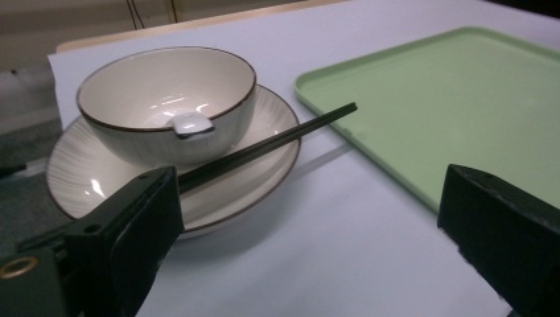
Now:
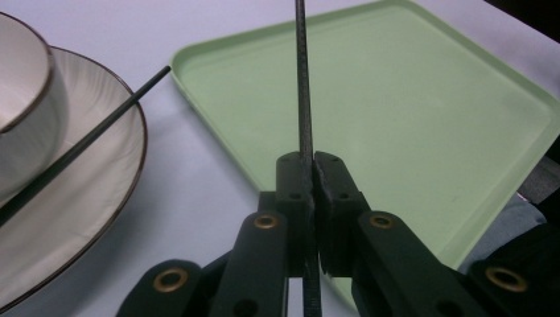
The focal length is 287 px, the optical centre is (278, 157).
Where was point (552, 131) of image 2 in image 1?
out of view
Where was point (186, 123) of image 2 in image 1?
hidden
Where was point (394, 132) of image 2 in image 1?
[490, 125]
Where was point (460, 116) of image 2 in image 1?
[558, 112]
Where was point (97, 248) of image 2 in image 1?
[271, 200]
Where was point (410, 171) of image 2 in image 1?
[514, 153]
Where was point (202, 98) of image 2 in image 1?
[322, 107]
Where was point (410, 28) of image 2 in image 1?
[485, 48]
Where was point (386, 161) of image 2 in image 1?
[488, 147]
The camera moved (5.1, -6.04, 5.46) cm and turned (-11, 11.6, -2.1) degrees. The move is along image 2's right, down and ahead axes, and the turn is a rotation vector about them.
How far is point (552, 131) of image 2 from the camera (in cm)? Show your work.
Match in image 1: out of view, so can't triangulate
Depth ≈ 29.9 cm
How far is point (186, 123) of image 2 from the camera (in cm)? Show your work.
Match in image 1: hidden, so can't triangulate
Depth ≈ 21.9 cm
